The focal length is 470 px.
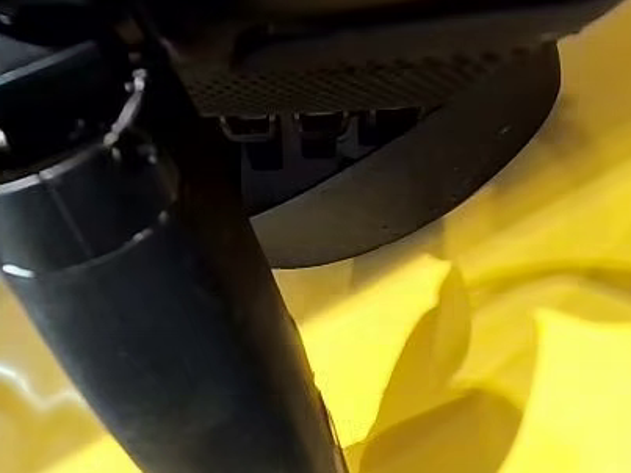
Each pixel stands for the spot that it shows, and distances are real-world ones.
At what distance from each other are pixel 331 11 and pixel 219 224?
28 mm

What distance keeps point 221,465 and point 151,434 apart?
0.044ft

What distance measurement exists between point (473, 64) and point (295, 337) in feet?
0.16

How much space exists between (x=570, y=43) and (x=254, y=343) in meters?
0.20

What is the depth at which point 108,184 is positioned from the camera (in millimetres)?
52

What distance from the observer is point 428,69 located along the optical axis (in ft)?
0.21

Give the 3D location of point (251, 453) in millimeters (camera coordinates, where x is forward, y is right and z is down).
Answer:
(75, -11, 36)

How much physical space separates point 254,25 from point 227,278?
30 mm

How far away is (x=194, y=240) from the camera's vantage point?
5.9 cm

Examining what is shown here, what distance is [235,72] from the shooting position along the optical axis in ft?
0.21

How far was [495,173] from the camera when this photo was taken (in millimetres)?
177

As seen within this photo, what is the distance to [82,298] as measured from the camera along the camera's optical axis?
0.184 feet

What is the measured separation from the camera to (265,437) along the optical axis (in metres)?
0.07

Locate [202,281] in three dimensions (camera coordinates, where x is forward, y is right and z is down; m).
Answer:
(0.061, -0.015, 0.006)

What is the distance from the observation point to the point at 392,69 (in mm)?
64

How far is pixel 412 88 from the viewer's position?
0.224ft

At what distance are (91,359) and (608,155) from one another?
169mm

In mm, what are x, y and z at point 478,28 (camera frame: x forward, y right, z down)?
(56, 18, -23)
